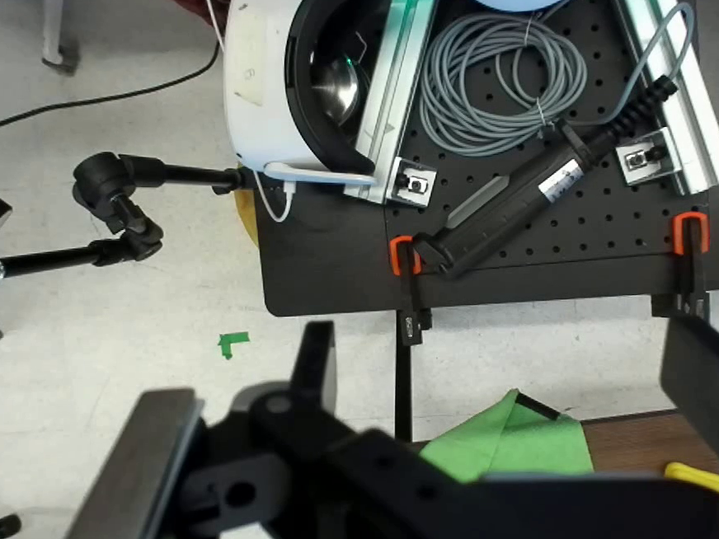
**Where in the image do you see the towel, and how far from the camera (in cm)?**
(531,442), 61.1 cm

**Who is nearer to the camera, pixel (256,129) or pixel (178,371)?**
pixel (256,129)

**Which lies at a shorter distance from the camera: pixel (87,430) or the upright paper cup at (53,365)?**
no upright paper cup in view

